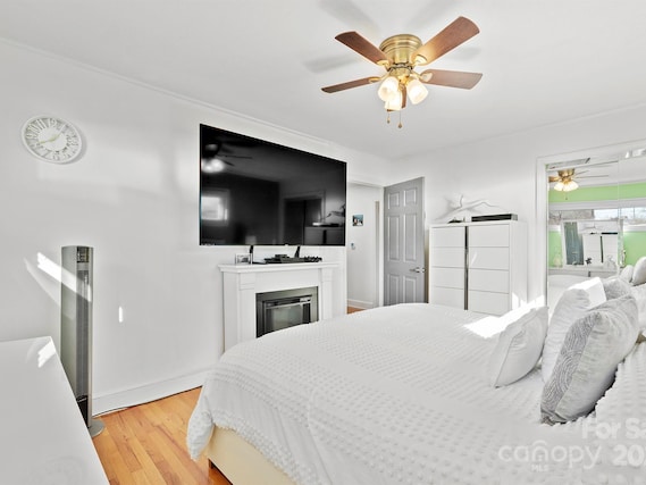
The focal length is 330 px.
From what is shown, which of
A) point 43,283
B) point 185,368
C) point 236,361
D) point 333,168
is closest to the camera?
point 236,361

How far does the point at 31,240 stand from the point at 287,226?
6.24ft

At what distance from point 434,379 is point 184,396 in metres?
2.28

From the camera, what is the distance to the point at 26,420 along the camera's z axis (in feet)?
2.69

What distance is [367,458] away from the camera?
3.03 ft

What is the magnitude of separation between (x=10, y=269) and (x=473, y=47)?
10.8 feet

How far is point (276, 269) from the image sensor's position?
10.5ft

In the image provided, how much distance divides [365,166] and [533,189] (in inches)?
80.0

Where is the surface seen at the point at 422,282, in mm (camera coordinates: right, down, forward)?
(1259, 499, 4076)

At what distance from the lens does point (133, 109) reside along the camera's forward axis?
2656 millimetres

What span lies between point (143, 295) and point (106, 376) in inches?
24.4

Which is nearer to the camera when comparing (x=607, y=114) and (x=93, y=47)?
(x=93, y=47)

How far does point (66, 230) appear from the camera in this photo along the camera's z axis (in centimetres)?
237

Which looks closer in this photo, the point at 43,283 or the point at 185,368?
the point at 43,283

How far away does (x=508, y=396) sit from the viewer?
3.64ft

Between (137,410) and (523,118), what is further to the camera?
(523,118)

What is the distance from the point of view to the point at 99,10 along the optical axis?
6.12ft

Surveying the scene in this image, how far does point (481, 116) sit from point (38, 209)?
3.71 m

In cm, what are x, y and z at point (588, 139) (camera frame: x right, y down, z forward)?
(264, -102, 316)

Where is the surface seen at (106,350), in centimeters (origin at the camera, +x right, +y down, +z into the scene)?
(-160, 80, 251)

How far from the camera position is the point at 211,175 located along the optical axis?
2.81 m

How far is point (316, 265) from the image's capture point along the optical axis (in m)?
3.54

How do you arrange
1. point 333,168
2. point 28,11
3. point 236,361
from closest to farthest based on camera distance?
point 236,361 → point 28,11 → point 333,168
